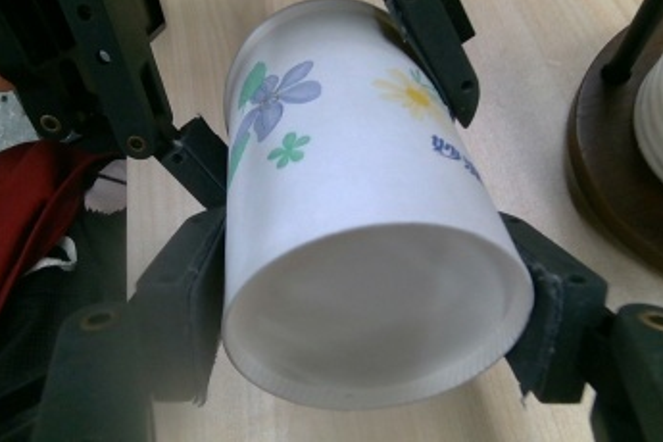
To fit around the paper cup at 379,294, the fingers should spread 1.7 inches.
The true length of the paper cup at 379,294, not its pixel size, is 3.4 inches.
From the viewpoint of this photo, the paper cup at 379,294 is 2.5 inches away.
